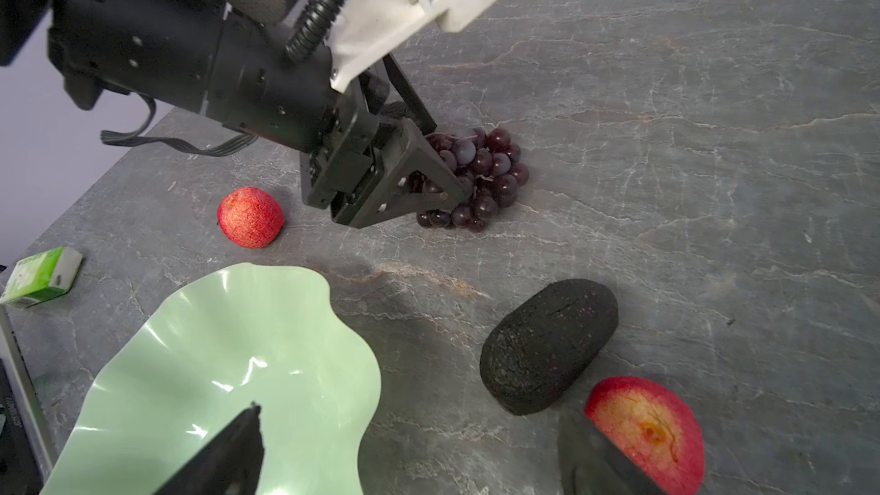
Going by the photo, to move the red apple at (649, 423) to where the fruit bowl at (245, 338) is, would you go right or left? left
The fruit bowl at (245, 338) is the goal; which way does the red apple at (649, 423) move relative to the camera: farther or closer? farther
